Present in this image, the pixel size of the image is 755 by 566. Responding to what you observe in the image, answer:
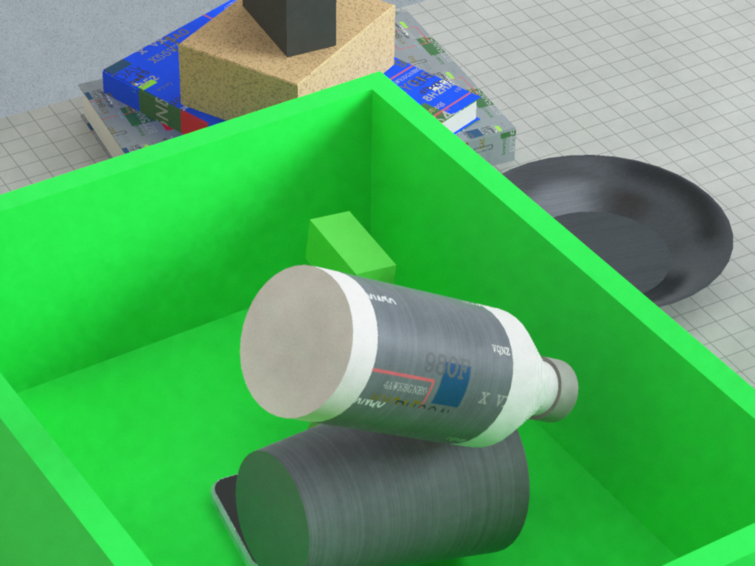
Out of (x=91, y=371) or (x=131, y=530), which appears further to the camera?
(x=91, y=371)

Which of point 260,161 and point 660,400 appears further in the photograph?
point 260,161

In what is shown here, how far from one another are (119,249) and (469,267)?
18.3 cm

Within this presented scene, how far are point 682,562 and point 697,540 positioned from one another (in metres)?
0.15

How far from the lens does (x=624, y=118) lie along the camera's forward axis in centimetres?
146.7

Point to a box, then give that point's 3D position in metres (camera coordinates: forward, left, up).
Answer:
(262, 74), at (1.350, 0.066, 0.120)

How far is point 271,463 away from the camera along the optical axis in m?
1.06

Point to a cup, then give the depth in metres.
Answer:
[379,499], 1.056 metres

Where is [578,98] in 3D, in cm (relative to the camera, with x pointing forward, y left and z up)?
(148.5, -12.7, 11.6)

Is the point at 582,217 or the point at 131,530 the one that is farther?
the point at 582,217

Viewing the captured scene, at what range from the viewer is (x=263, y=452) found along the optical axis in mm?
1061

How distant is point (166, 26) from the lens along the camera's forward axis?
333.5cm

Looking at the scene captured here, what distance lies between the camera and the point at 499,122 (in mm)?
1419

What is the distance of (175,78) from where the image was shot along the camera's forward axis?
1423mm

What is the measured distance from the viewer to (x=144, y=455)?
1.20m

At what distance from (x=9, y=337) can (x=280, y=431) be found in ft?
0.49

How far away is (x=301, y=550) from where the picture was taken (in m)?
1.05

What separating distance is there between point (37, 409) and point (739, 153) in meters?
0.47

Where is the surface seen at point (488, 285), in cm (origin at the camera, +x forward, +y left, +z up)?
(122.6, -5.8, -0.1)
